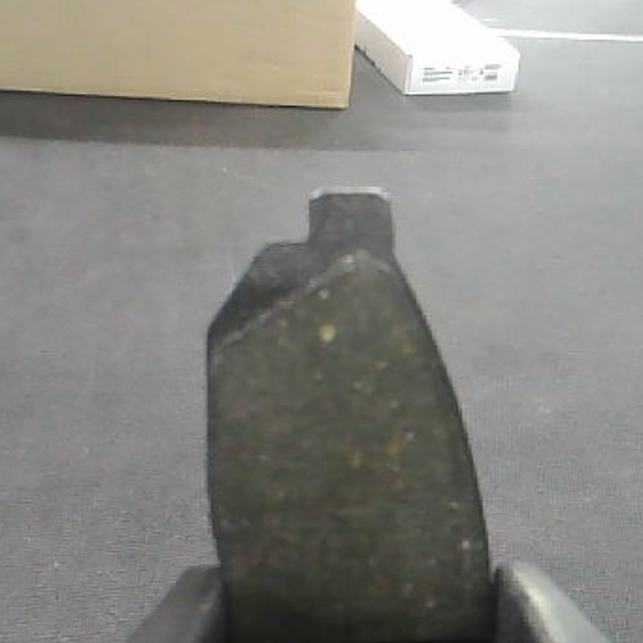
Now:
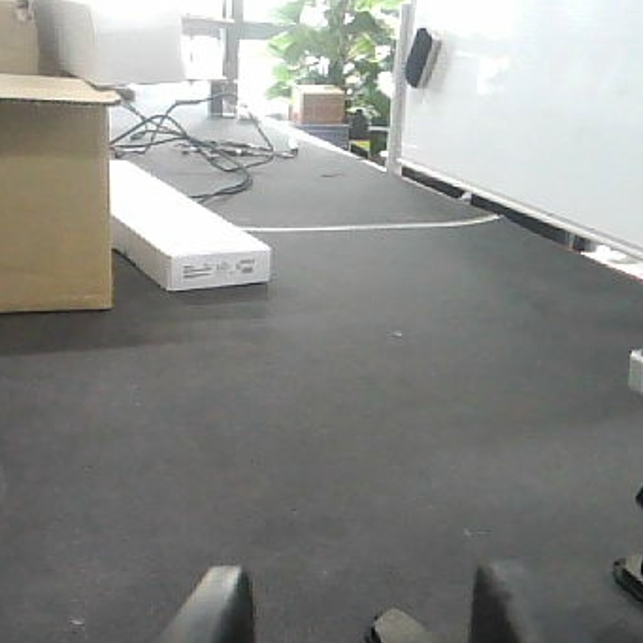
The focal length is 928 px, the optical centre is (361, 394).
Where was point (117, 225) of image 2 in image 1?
[359, 18]
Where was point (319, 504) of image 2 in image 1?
[546, 337]
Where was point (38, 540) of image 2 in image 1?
hidden
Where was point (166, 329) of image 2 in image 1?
[400, 134]
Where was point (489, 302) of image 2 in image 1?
out of view
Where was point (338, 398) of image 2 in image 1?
[576, 227]
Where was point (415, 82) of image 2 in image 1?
out of view
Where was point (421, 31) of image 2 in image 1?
out of view
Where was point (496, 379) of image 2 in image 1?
out of view
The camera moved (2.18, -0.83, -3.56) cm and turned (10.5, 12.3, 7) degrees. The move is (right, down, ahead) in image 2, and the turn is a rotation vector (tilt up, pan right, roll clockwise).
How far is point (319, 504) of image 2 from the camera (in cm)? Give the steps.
In image 1: (546, 337)
Lens distortion: small
Corrected for the turn = (546, 337) rotated by (-10.5, -12.3, -7) degrees = (347, 498)
Shift in x = 347 - 319 = 28 px
Pixels from centre = 347 - 361 = -14 px
Depth = (focal length × move right - pixels from centre × move ahead) / shift = (928 × 2.18 - (-14) × (-3.56)) / 28 = (2023.04 - 49.84) / 28 = 1973.2 / 28 = 70.5 cm
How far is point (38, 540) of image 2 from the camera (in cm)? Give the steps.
In image 1: hidden, so can't triangulate
Estimated depth ≈ 63.1 cm
